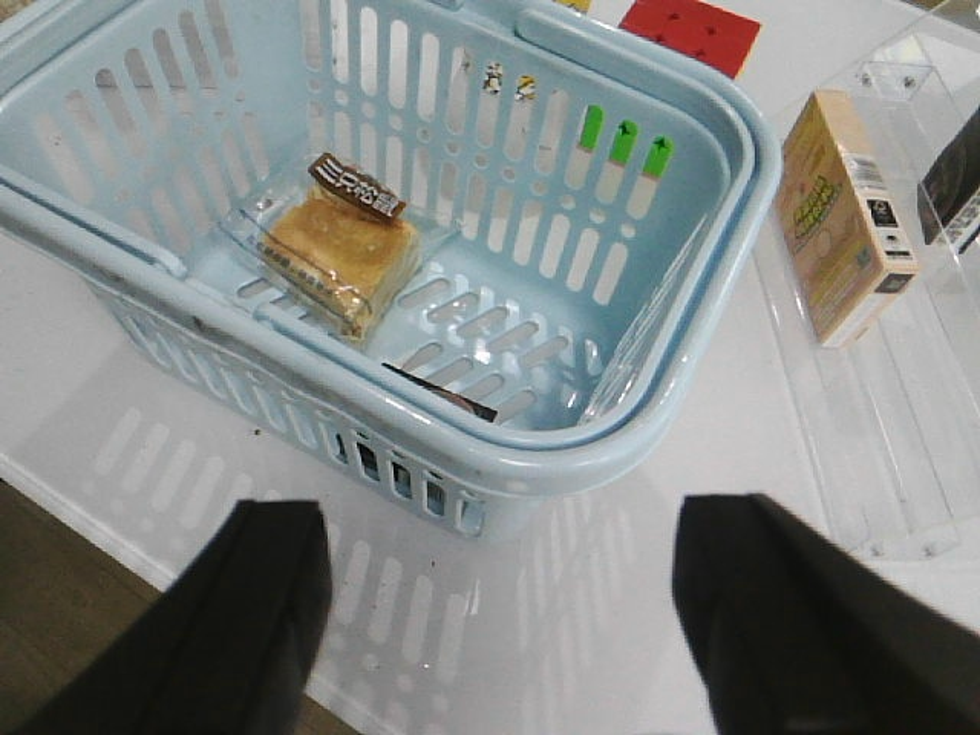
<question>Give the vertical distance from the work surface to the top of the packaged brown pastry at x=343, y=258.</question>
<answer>5.6 centimetres.</answer>
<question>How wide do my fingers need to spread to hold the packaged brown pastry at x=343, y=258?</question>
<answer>7.7 centimetres.</answer>
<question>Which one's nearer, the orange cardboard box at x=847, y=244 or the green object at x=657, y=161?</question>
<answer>The green object.</answer>
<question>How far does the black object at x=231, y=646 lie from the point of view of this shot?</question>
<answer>8.1 centimetres.</answer>
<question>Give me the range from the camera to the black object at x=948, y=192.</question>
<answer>45.0 centimetres.</answer>
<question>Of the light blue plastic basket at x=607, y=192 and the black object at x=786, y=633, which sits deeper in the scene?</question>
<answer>The light blue plastic basket.</answer>
